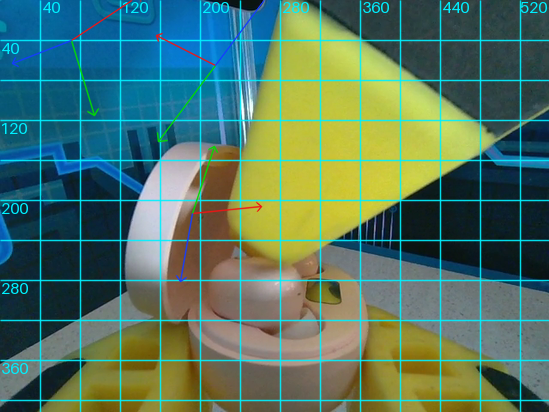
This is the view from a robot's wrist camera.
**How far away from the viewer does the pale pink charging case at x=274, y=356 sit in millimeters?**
63

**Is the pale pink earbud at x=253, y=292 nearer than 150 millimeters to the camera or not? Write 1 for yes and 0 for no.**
1

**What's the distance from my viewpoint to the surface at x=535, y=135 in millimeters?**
539

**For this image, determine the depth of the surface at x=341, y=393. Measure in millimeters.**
70

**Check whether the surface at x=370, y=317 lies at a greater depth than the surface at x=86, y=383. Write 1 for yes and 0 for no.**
1

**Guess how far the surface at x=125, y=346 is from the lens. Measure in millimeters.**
75

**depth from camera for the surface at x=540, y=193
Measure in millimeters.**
557

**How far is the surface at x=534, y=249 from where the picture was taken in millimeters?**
585

